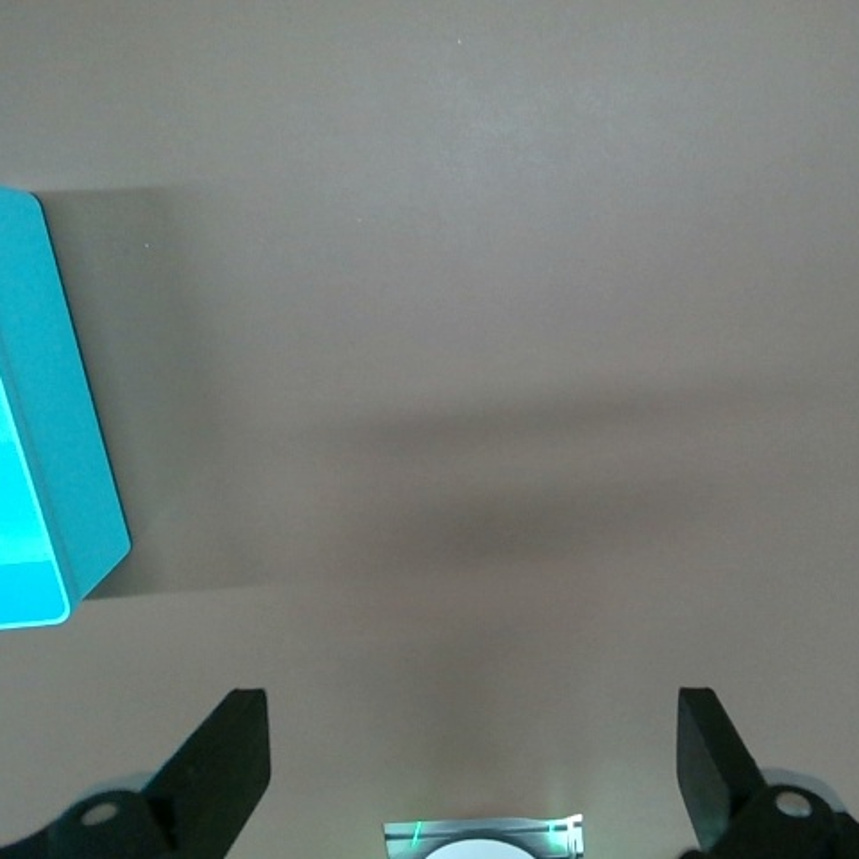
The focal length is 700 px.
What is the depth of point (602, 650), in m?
0.628
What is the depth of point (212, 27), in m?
0.489
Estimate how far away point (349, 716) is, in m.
0.650
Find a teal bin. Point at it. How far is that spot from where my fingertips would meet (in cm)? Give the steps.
Where the fingertips would meet: at (475, 699), depth ≈ 16.4 cm
Teal bin: at (54, 510), depth ≈ 49.4 cm
Forward = object depth − fingertip depth = 49.4 − 16.4 = 33.0 cm
Right of the fingertips ≈ -32.4 cm
Down from the fingertips ≈ -0.9 cm
Distance = √(forward² + right² + down²) = √(33.0² + (-32.4)² + (-0.9)²) = 46.3 cm
